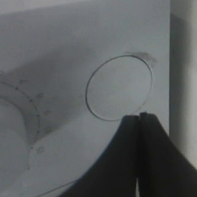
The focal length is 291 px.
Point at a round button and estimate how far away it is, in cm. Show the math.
Pixel: (119, 86)
Endpoints: (86, 99), (152, 75)
Size in pixels = √((152 − 86)² + (99 − 75)²) = 70 px
True size ≈ 3.4 cm
Distance = focal length × true size ÷ size in pixels = 291 × 3.4 ÷ 70 = 14.1 cm
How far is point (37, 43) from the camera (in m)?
0.112
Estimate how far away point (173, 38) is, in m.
0.172
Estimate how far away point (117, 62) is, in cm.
13.2
